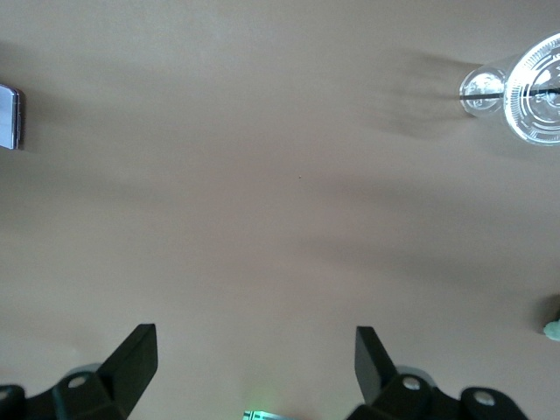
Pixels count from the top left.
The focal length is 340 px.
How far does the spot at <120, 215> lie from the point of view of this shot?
52.7 centimeters
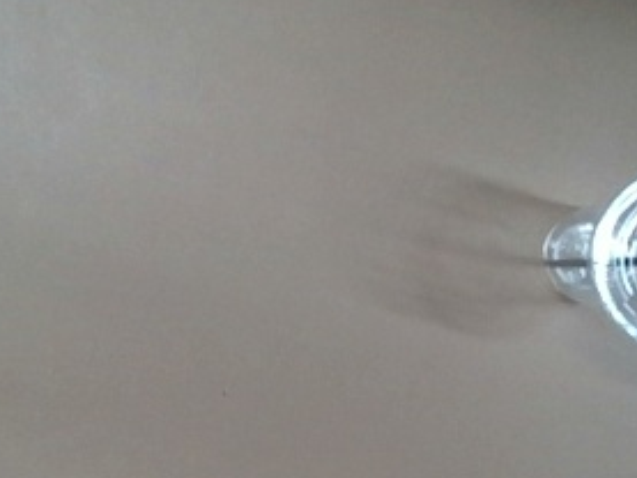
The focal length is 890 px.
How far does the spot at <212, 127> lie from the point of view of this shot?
60.0 centimeters
